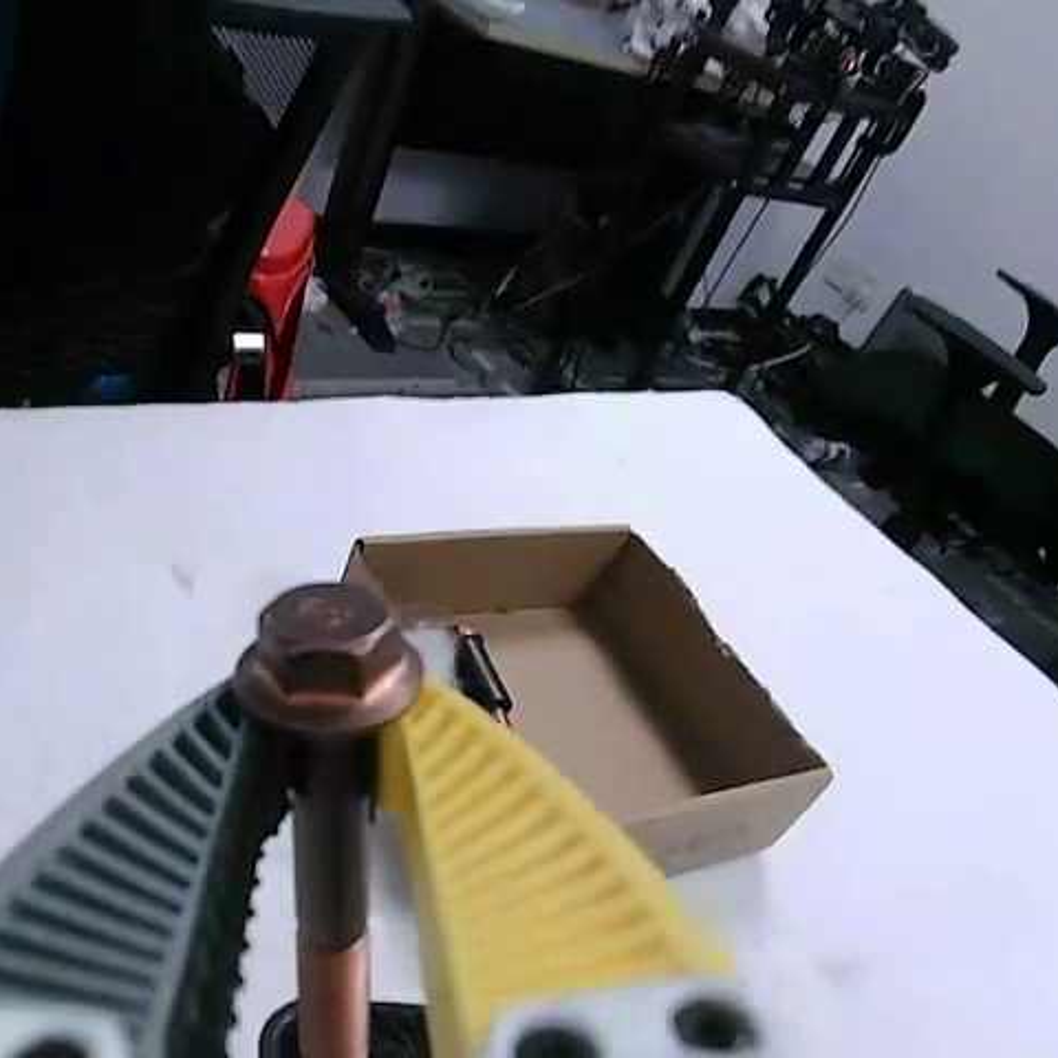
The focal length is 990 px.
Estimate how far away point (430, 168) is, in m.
2.92
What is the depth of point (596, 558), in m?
0.49
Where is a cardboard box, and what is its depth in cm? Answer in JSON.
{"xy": [620, 677], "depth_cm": 46.9}
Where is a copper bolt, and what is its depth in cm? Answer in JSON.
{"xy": [331, 671], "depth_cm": 11.5}
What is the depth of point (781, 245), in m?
3.29
